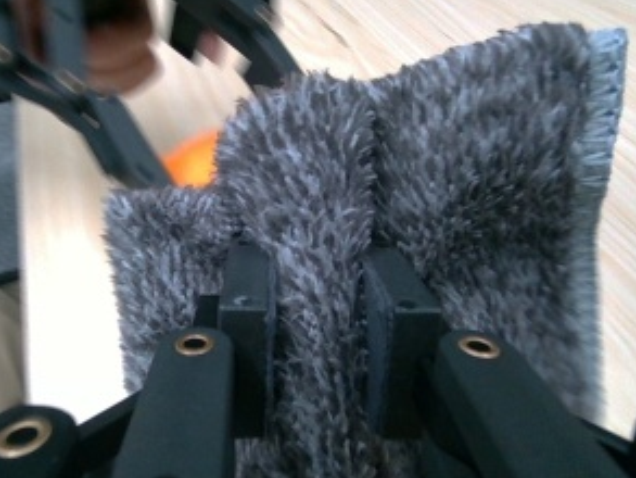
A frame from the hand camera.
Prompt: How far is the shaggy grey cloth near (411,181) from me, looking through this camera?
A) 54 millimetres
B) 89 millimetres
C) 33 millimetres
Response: B)

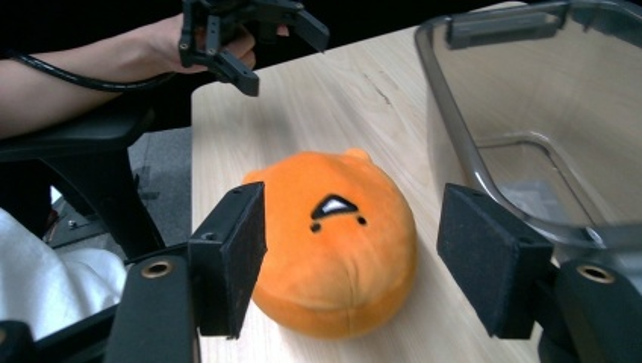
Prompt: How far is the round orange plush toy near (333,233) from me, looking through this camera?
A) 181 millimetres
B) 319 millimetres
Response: A)

